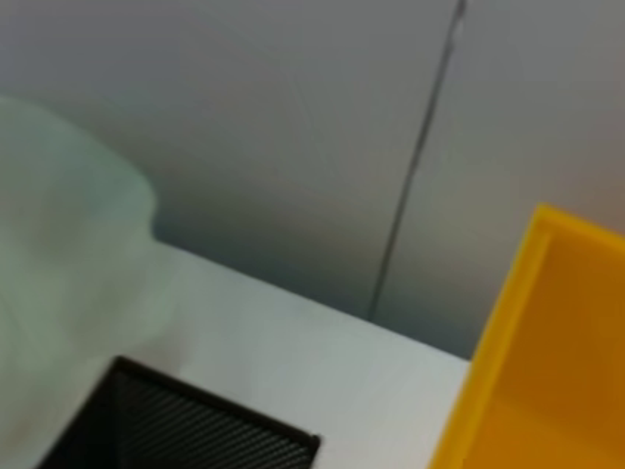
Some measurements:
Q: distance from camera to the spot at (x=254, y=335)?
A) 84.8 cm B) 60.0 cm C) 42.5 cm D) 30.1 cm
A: C
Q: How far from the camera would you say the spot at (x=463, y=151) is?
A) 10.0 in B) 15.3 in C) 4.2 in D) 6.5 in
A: B
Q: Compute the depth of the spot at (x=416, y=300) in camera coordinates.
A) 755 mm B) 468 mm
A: B
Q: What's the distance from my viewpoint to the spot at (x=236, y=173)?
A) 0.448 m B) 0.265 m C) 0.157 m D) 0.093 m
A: A
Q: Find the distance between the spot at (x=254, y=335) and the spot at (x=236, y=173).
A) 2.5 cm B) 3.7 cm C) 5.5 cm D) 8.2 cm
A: D
